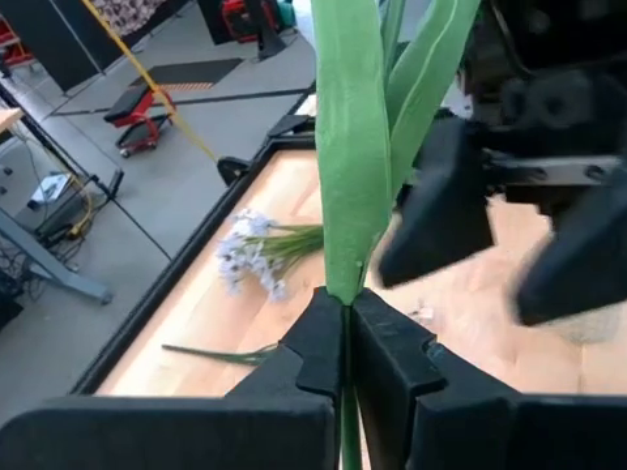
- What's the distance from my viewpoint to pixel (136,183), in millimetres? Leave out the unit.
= 2795
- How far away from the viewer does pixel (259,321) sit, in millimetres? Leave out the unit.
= 503
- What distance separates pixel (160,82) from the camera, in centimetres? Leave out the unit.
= 410.1
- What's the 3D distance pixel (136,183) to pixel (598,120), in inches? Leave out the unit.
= 116.4
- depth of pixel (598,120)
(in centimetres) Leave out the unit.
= 15.0
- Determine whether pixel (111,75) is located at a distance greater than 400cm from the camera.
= Yes
